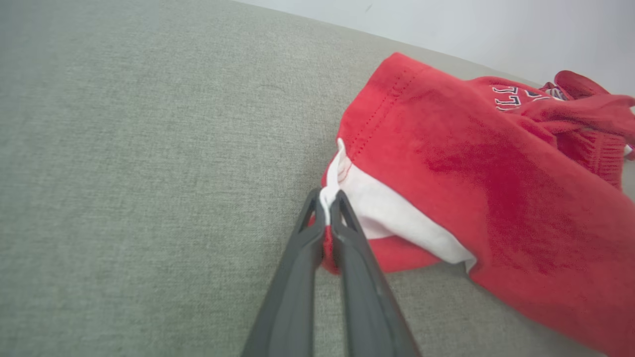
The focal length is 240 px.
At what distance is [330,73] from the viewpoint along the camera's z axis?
226 millimetres

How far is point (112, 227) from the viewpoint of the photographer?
4.26 inches

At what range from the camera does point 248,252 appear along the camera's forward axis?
0.387ft

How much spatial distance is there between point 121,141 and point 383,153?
0.150m

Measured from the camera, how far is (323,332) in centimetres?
10.6

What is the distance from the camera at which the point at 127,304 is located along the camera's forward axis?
9.3 centimetres

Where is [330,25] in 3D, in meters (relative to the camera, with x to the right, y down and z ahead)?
(0.019, -0.226, 0.327)

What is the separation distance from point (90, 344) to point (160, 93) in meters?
0.146

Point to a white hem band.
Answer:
(377,213)

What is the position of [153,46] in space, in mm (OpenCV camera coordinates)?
(-132, -115, 188)

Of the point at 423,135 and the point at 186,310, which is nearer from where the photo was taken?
the point at 186,310

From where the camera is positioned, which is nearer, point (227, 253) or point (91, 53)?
point (227, 253)

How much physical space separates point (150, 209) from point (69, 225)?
0.108 feet

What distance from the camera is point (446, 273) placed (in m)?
0.143

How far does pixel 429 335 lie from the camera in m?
0.119

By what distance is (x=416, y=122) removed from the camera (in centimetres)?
13.5

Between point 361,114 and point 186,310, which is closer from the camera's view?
point 186,310

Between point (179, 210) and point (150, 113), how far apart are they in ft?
0.240
